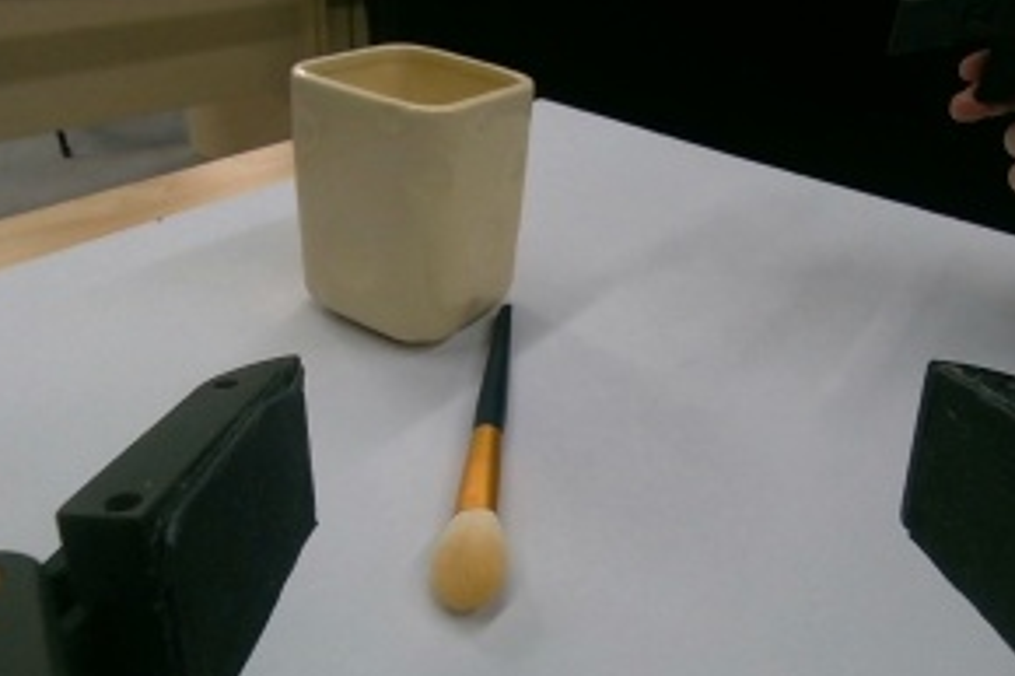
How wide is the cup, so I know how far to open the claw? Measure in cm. about 9.9 cm
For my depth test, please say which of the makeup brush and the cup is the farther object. the cup
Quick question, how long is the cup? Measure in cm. about 14.1 cm
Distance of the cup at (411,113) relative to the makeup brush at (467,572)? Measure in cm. about 17.0 cm
